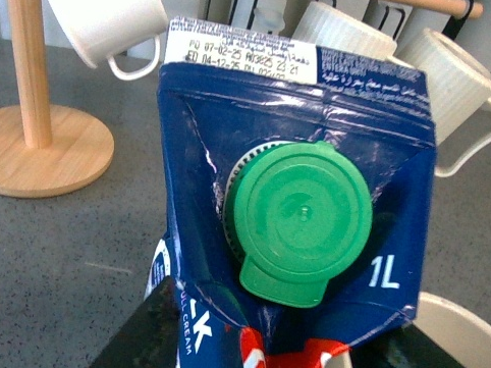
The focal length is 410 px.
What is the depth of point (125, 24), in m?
0.273
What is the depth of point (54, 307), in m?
0.251
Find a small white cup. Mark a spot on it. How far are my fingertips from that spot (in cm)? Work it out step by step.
Where the fingertips would meet: at (252, 281), depth ≈ 10.2 cm
Small white cup: at (324, 25), depth ≈ 29.8 cm
Ahead = object depth - fingertip depth = 29.8 - 10.2 = 19.6 cm
Right of the fingertips ≈ 7.0 cm
Down from the fingertips ≈ -14.6 cm
Distance = √(ahead² + right² + down²) = √(19.6² + 7.0² + (-14.6)²) = 25.4 cm
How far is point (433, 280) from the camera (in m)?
0.336
